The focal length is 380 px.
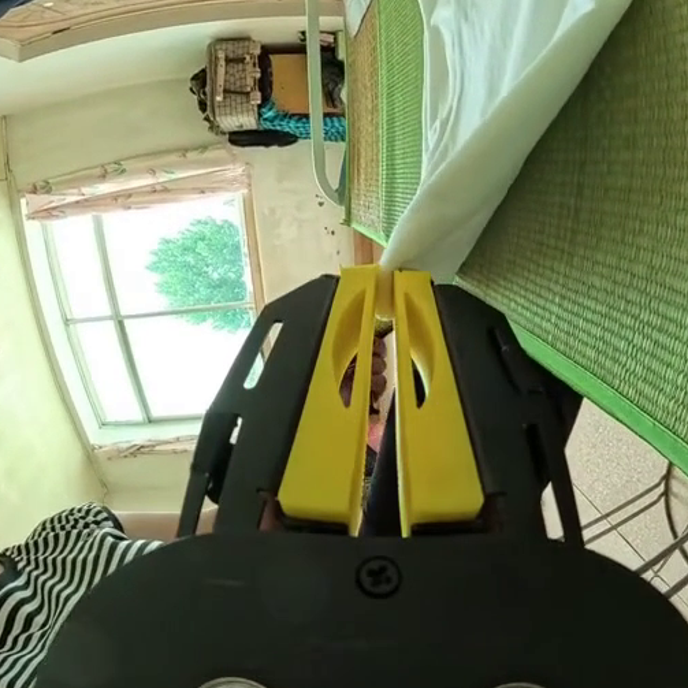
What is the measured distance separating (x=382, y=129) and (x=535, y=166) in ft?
1.559

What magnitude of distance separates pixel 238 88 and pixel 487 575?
251.1 cm

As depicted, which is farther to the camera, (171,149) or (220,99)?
(171,149)

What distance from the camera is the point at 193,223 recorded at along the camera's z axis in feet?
10.253

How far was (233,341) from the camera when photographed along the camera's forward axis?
12.177 ft

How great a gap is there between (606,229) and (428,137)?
0.872ft

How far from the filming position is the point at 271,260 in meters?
3.251

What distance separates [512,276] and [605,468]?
3.109 ft

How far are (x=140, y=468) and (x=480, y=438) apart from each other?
4.758 metres

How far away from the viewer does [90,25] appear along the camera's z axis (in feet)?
4.564

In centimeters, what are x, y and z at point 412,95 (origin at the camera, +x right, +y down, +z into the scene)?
(9.6, -36.3, 48.5)

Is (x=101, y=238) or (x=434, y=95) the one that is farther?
(x=101, y=238)

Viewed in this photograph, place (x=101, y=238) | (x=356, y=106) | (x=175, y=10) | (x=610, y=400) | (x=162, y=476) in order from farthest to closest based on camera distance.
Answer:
(x=162, y=476)
(x=101, y=238)
(x=175, y=10)
(x=356, y=106)
(x=610, y=400)

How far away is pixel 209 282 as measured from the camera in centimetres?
342.7

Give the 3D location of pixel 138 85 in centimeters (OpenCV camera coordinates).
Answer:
(-169.5, -194.0, 237.9)

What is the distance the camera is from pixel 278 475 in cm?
7.0

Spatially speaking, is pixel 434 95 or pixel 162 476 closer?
pixel 434 95

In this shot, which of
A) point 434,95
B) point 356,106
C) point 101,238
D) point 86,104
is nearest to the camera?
point 434,95

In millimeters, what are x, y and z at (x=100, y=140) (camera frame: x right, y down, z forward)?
(-2058, -1562, 2547)

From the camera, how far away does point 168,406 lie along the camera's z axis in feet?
13.360

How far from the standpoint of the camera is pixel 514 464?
2.65 inches

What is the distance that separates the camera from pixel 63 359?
3.535 metres

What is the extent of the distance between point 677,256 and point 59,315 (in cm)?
452.3
